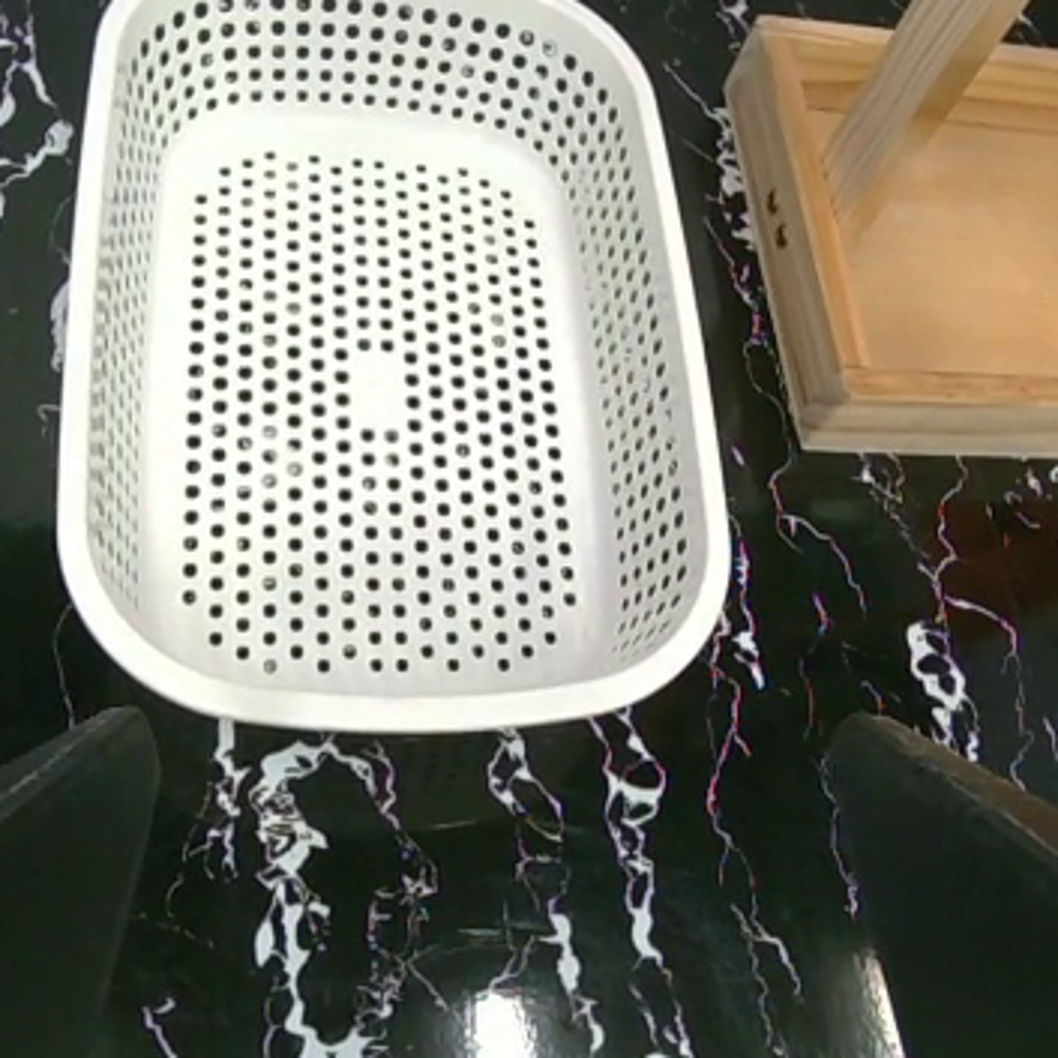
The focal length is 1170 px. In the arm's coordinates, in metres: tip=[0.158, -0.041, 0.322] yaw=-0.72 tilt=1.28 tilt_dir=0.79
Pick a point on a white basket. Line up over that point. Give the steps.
White basket: at (388, 457)
Going straight down, the gripper lands at: (327, 959)
Gap right in the image ≈ 0.010 m
Gap up in the image ≈ 0.214 m
Image right, in the arm's axes = (cos(yaw), sin(yaw)) = (cos(-0.72), sin(-0.72)) = (0.752, -0.659)
Image up, in the arm's axes = (-sin(yaw), cos(yaw)) = (0.659, 0.752)
Move = gap right * image right + gap up * image up = 0.010 * (0.752, -0.659) + 0.214 * (0.659, 0.752) = (0.149, 0.154) m
New position = tip + move = (0.158, -0.041) + (0.149, 0.154) = (0.307, 0.113) m
Length of the move = sqrt(0.149^2 + 0.154^2) = 0.214 m
Lined up before the move (within 0.02 m)? 0.214 >= 0.02, so no
